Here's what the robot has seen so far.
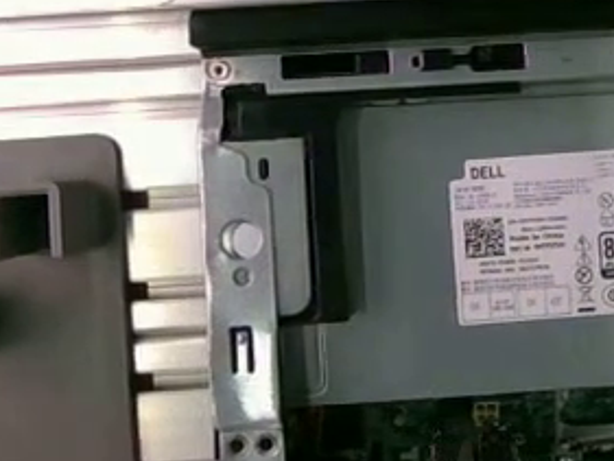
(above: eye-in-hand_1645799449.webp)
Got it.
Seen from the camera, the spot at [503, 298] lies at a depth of twenty-two centimetres.
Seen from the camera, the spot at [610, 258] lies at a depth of twenty-two centimetres.
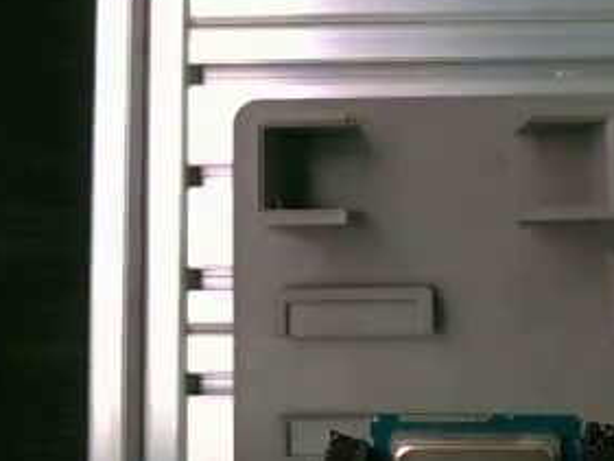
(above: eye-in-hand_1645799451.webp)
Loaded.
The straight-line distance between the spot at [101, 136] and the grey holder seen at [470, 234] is fifteen centimetres.
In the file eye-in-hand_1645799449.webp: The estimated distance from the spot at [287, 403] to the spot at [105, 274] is nineteen centimetres.
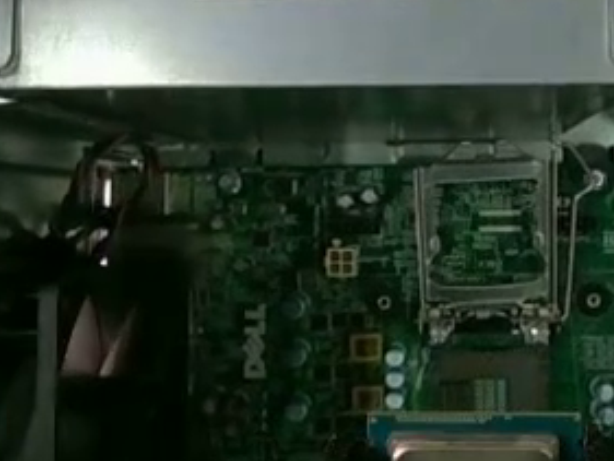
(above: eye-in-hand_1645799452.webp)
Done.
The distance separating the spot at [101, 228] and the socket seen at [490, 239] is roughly thirteen centimetres.
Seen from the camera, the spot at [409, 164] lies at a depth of thirty-one centimetres.
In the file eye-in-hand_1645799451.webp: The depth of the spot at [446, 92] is thirty-three centimetres.
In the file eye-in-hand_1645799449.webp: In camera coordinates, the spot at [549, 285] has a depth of twenty-two centimetres.
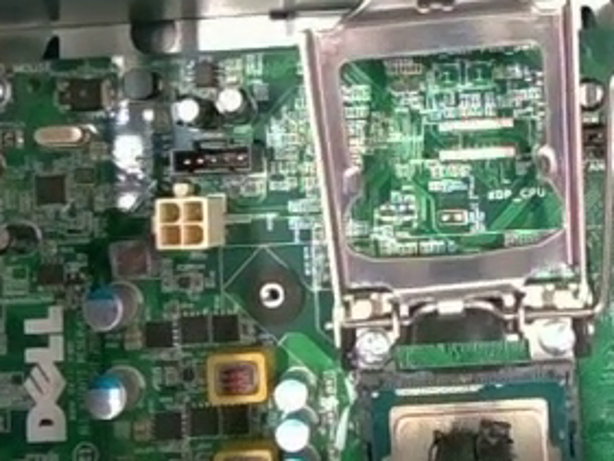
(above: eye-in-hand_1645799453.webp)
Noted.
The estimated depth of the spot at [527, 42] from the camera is fifteen centimetres.
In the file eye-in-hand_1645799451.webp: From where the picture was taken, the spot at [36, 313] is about one hundred twenty-five centimetres away.
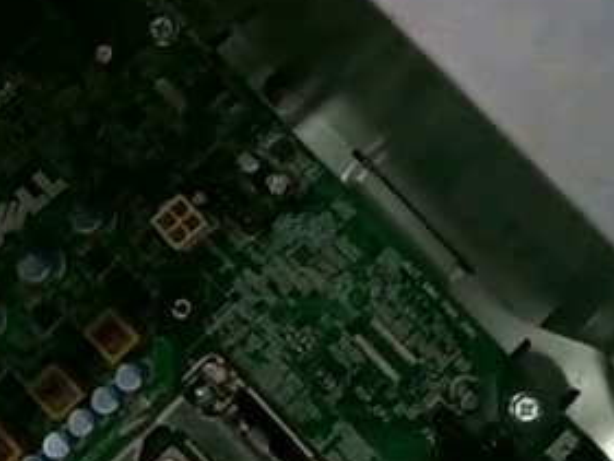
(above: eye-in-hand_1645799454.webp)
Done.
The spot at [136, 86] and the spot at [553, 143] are seventeen centimetres apart.
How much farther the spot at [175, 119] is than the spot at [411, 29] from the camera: fifteen centimetres.
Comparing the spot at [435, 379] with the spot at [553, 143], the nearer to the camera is the spot at [553, 143].
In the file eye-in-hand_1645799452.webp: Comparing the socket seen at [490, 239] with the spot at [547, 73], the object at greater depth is the socket seen at [490, 239].
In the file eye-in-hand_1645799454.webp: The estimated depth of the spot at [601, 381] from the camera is twenty-two centimetres.
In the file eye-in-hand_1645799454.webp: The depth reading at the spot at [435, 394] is twenty-two centimetres.
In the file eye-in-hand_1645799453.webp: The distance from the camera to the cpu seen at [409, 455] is seventeen centimetres.
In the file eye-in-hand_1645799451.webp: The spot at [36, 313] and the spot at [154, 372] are ninety-five centimetres apart.
